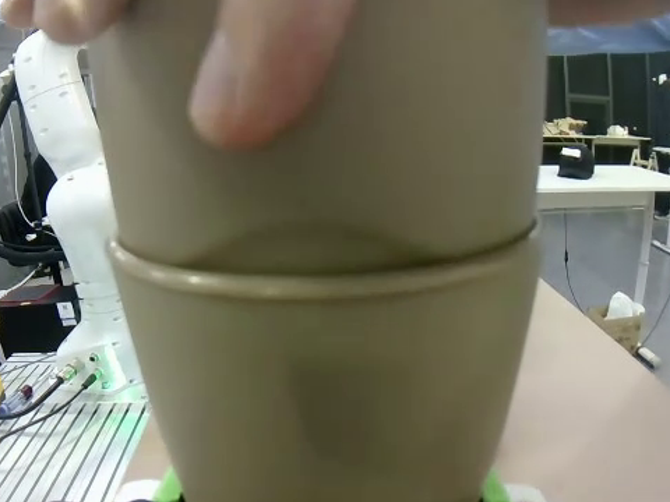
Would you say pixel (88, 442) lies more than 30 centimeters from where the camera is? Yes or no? Yes
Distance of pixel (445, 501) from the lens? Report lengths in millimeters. Close to 83 millimeters.
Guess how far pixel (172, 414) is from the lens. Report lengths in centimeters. Approximately 7.7 centimeters.
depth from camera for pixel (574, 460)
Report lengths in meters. Depth: 0.400 meters.
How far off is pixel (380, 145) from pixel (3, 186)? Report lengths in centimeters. I'd say 456.6 centimeters.
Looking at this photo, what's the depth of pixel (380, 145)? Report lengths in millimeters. It's 59 millimeters away.
